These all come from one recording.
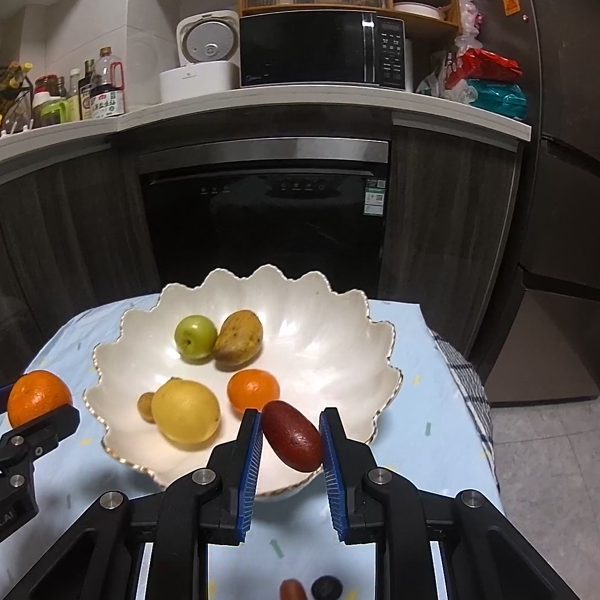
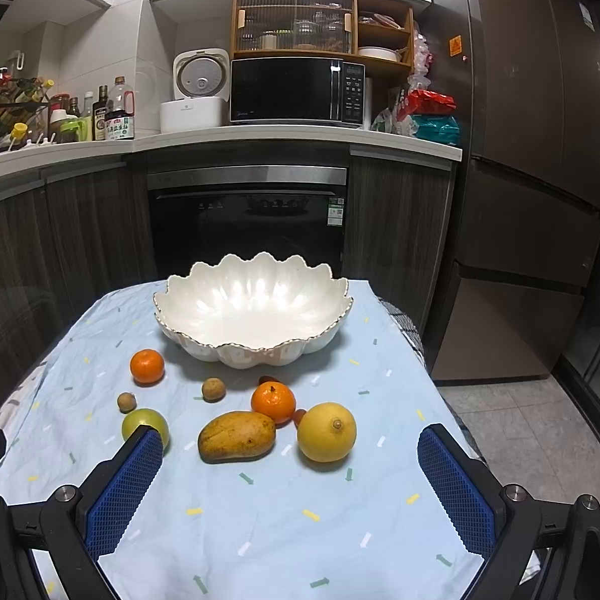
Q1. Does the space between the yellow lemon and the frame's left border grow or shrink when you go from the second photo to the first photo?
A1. shrink

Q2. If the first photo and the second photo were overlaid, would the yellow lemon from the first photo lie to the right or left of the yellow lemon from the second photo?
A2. left

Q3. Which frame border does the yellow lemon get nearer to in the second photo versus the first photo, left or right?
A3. right

